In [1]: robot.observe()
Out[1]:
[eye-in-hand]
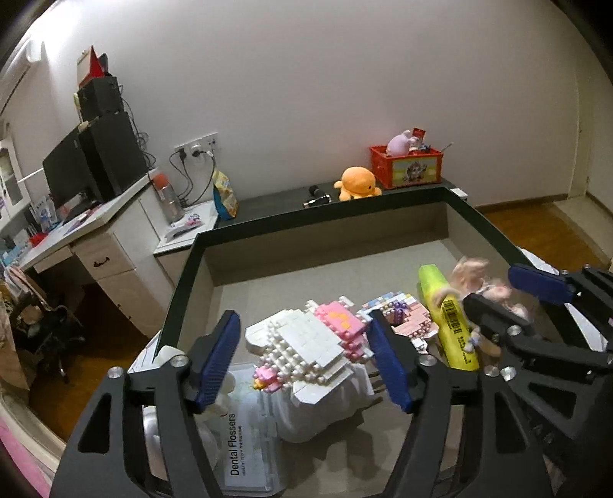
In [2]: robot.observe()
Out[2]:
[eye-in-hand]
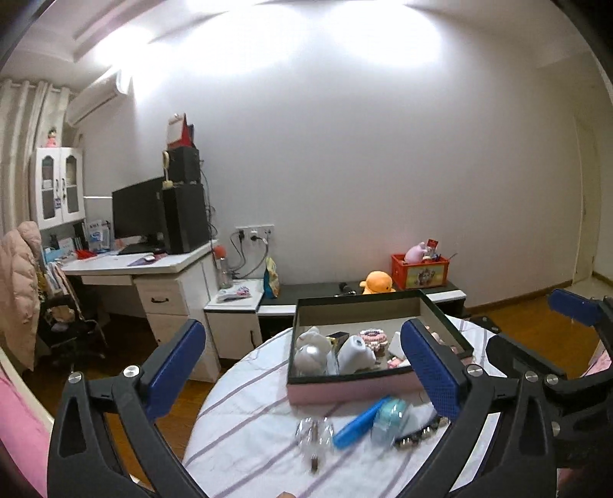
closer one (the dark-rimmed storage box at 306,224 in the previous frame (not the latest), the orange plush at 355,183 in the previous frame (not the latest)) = the dark-rimmed storage box
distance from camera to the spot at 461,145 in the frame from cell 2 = 48.1 inches
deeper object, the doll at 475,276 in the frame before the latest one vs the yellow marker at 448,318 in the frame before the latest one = the yellow marker
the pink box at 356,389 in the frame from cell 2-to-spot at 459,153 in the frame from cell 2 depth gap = 37.9 inches
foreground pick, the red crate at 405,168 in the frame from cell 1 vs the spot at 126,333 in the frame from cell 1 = the red crate at 405,168 in the frame from cell 1
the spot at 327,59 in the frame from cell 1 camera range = 32.2 inches
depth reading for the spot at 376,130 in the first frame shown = 41.2 inches
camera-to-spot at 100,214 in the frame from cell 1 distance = 24.7 inches
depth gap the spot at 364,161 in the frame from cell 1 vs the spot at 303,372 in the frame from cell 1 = 41.6 inches
